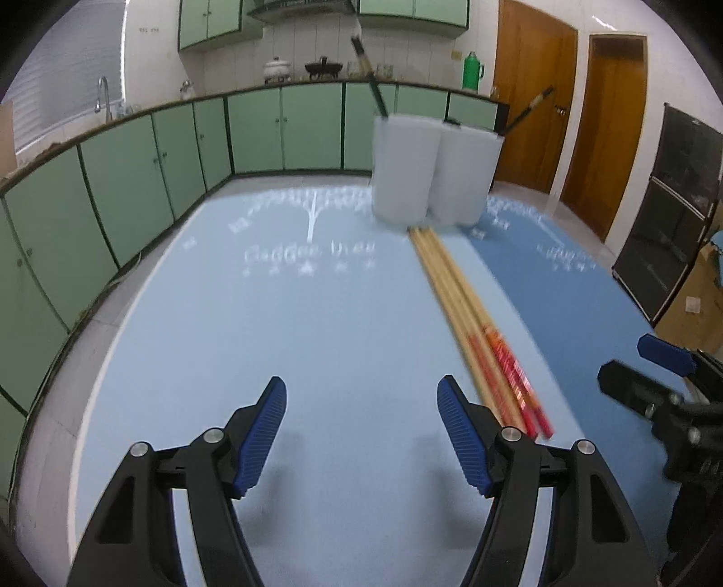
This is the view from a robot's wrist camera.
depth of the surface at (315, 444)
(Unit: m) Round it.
I'd say 0.13m.

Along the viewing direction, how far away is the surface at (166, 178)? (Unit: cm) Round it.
Somewhere near 116cm.

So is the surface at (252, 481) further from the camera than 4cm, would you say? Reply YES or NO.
YES

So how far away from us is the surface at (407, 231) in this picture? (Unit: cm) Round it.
Estimated at 30cm.

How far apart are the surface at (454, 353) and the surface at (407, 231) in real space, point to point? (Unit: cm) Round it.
The distance is about 17cm.

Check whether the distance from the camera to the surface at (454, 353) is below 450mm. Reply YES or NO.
YES

